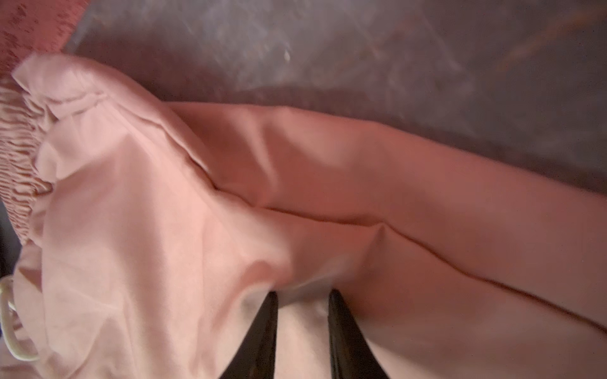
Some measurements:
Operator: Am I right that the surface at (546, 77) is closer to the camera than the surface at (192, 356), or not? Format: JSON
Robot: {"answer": true}
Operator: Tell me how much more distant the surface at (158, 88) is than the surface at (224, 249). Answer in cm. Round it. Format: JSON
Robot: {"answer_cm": 4}
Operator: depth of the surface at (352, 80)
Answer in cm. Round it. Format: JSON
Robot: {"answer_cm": 9}
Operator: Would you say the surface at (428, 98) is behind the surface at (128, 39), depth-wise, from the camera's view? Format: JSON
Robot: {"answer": false}
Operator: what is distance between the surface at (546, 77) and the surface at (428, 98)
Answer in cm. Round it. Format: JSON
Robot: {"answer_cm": 3}
